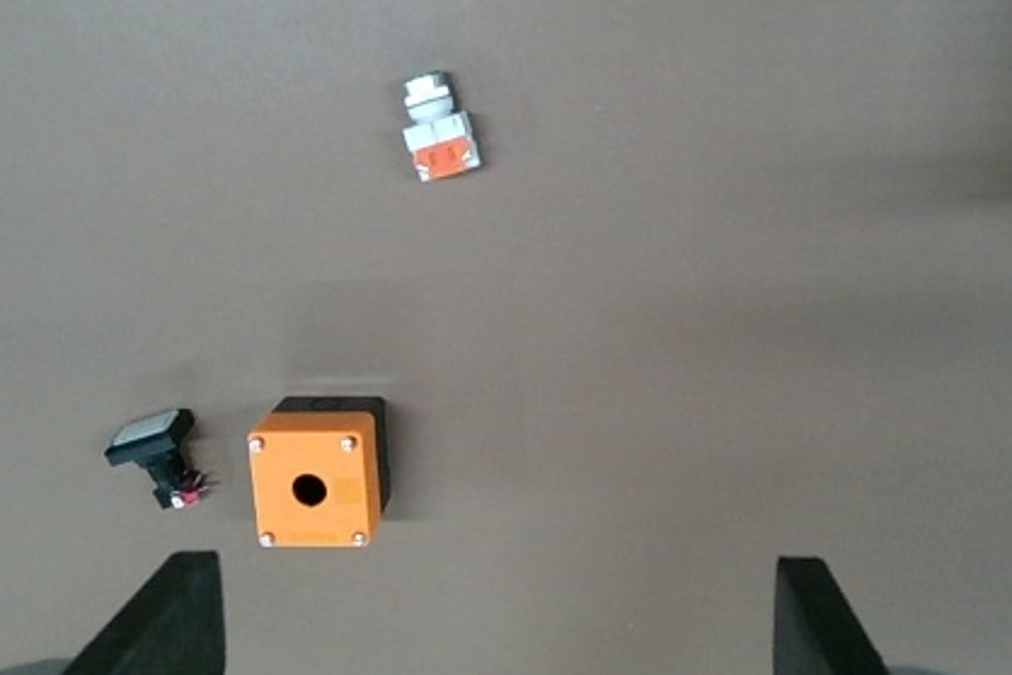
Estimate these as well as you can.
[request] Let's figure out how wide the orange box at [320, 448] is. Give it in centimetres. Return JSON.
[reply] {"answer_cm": 8}
